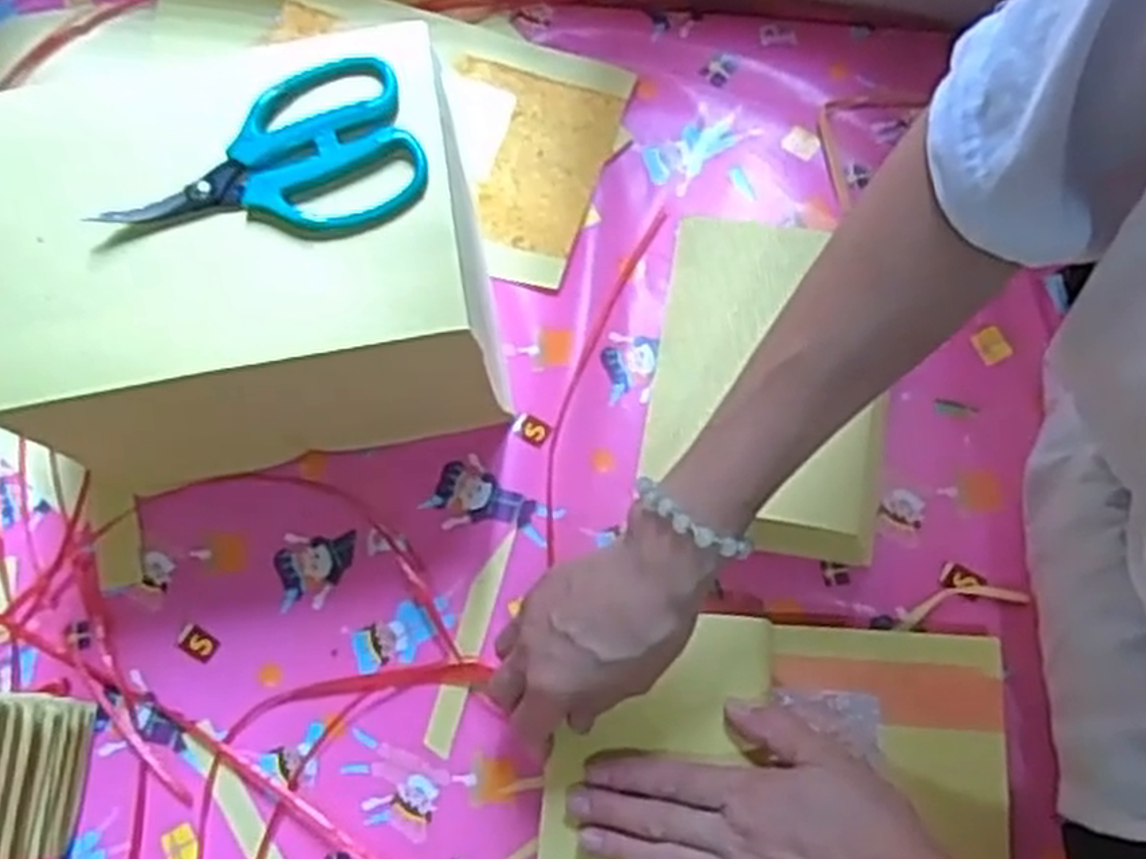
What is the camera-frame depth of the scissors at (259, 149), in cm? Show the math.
Edges: (90, 220), (397, 105)
True size parallel to the image plane ≈ 15.1 cm
Size in pixels = √((397 − 90)² + (220 − 105)²) = 328 px
Focal length ≈ 1070 px
Depth = focal length × true size / size in pixels = 1070 × 15.1 / 328 = 49.3 cm
